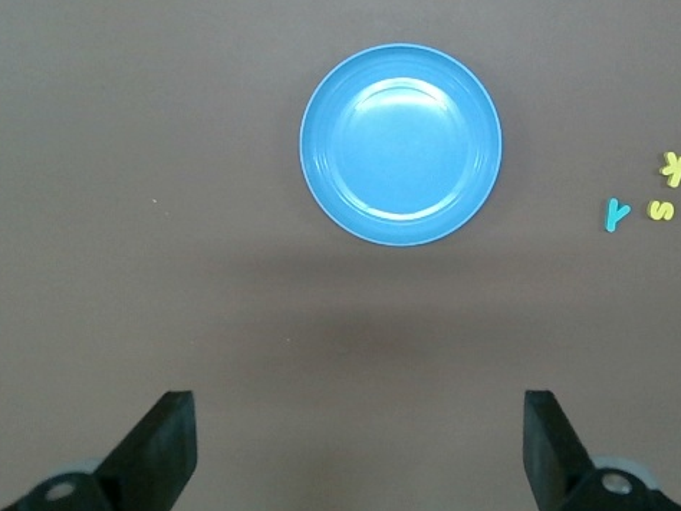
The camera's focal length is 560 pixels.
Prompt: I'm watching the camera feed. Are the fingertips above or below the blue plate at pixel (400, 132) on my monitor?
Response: The fingertips appear below the blue plate at pixel (400, 132) in the photo.

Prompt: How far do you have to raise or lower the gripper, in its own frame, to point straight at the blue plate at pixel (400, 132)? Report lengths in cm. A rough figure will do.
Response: Go 9 centimeters up.

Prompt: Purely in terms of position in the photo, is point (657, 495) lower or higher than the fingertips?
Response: Point (657, 495) is lower in the photo.

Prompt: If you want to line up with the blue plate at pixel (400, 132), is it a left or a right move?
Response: Right!

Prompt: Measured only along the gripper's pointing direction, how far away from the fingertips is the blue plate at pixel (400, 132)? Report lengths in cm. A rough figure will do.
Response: 40 centimeters more.

